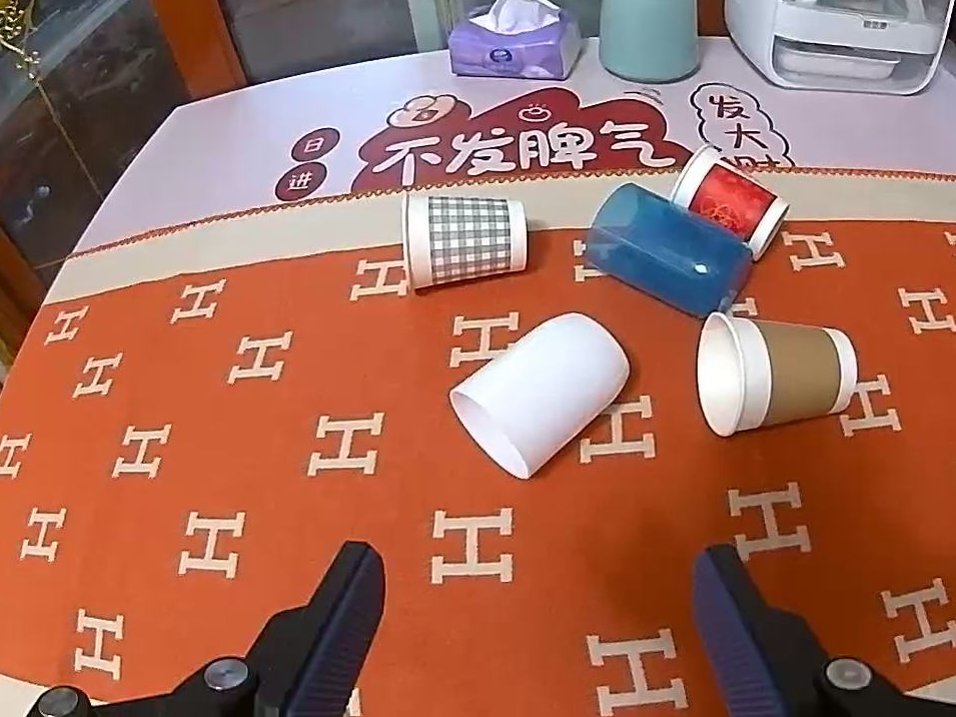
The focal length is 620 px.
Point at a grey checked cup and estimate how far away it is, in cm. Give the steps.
Pixel: (463, 240)
Edges: (402, 242), (527, 239)
Size in pixels = √((527 - 402)² + (242 - 239)²) = 125 px
True size ≈ 8.9 cm
Distance = focal length · true size / size in pixels = 620 · 8.9 / 125 = 44.1 cm
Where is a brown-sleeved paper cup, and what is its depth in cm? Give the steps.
Pixel: (776, 374)
Edges: (775, 321), (775, 425)
Size in pixels = 425 - 321 = 104 px
True size ≈ 6.1 cm
Distance = focal length · true size / size in pixels = 620 · 6.1 / 104 = 36.4 cm
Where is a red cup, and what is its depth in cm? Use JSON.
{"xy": [730, 199], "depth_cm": 42.9}
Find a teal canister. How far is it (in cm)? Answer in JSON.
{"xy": [649, 18], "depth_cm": 56.9}
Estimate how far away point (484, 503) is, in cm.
36.8
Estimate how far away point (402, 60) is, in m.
0.718
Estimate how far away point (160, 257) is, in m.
0.528
